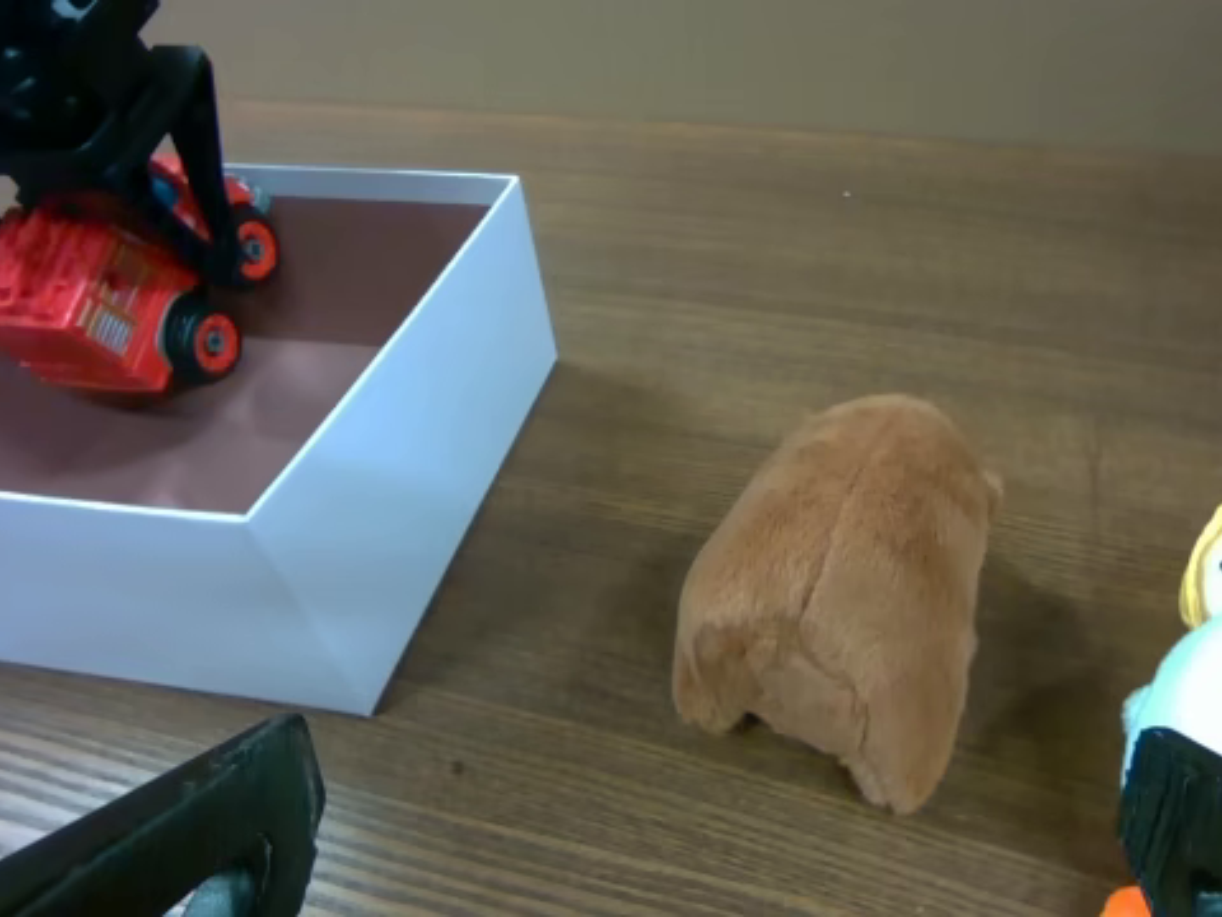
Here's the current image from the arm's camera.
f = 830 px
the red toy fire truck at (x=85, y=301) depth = 0.274 meters
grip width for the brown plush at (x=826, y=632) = 0.072 meters
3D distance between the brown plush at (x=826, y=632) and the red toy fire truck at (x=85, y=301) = 0.269 meters
